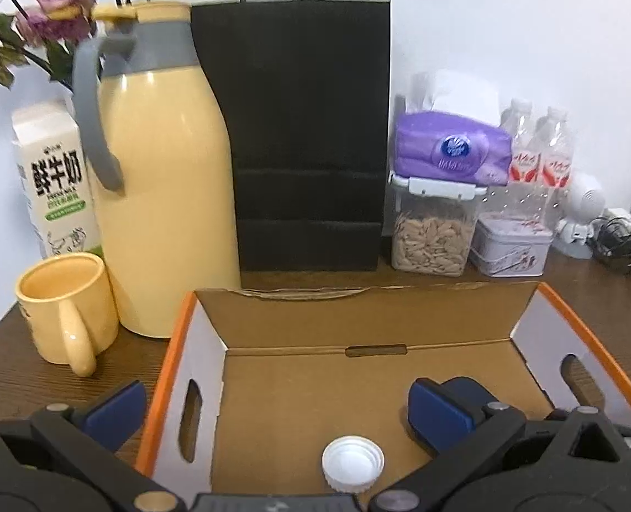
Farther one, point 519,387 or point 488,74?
point 488,74

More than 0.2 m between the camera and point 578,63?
yes

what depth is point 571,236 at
0.589 m

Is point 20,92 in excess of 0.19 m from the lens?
yes

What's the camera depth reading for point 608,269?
0.547 m

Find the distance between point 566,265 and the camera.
0.550 m

